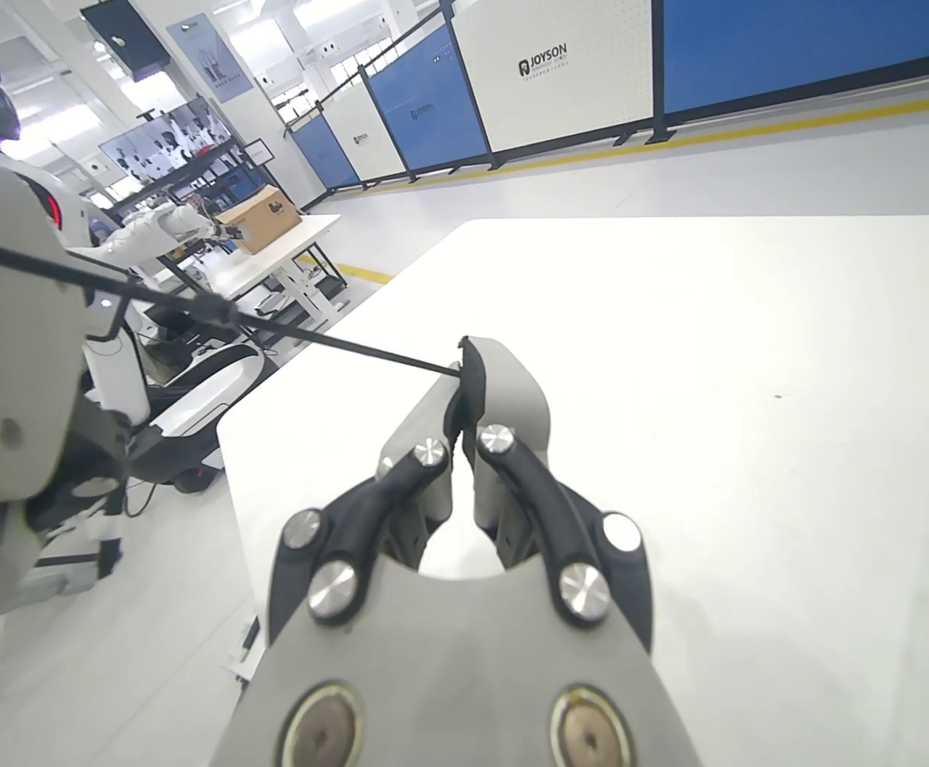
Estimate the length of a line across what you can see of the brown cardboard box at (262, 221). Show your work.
Physical span ≈ 20.5 cm
Opposite edges: (247, 199), (274, 239)
Span in pixels = sqrt((274 - 247)^2 + (239 - 199)^2) = 48 px
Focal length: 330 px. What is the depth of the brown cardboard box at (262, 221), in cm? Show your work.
Distance from the camera = focal length * physical span / span in pixels = 330 * 20.5 / 48 = 140.9 cm
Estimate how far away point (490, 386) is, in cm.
10.1
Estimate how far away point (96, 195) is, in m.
3.666
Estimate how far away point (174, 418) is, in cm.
138.9
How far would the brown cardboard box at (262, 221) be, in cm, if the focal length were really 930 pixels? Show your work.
Distance from the camera = focal length * physical span / span in pixels = 930 * 20.5 / 48 = 397.2 cm
